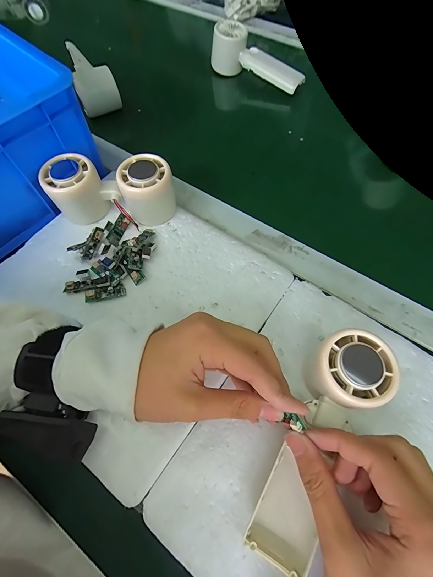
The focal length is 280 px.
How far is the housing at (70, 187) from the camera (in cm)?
30.6
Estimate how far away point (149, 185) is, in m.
0.276
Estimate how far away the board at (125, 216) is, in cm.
30.9
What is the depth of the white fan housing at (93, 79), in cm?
42.0
